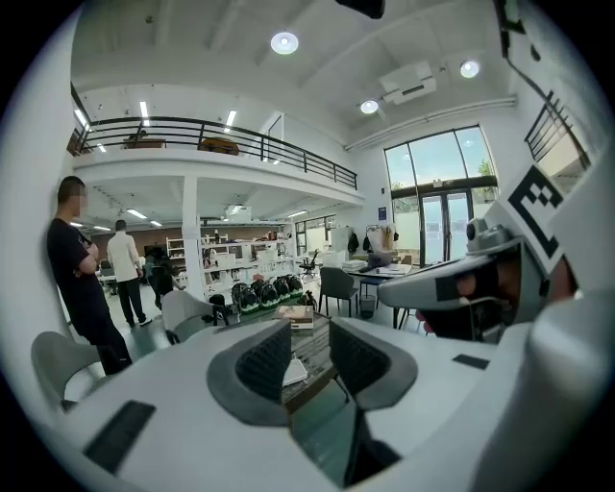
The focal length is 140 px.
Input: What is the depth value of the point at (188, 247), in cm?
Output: 197.8
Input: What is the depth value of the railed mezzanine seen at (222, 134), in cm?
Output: 228.2
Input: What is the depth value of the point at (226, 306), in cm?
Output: 226.0
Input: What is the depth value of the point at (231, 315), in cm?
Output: 207.6
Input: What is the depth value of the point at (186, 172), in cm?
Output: 186.2
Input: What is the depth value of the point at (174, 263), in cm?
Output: 516.2
